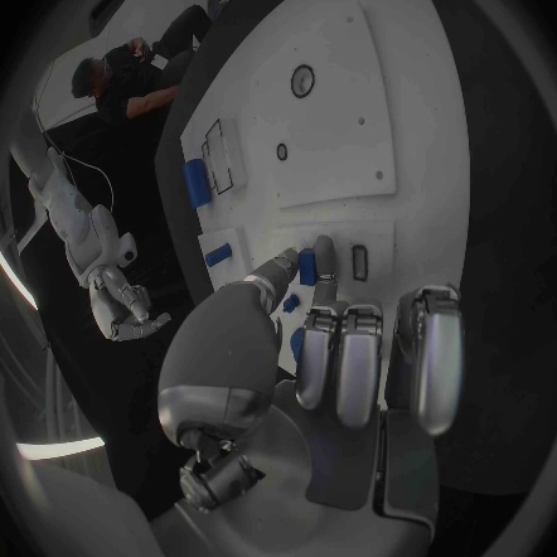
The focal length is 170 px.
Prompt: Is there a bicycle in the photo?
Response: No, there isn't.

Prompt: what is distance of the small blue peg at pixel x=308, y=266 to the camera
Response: 14.0 centimetres

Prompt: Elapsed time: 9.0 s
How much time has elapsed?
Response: 9.0 s

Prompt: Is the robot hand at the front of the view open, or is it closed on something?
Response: Its thumb and index finger are closed around a small blue block.

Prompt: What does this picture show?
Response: A grey robotic hand works with blue pieces over a white board with black-outlined shapes, while another robot hand and a person in dark clothes are visible to the left.

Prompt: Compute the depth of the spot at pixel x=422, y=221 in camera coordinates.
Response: 8.6 centimetres

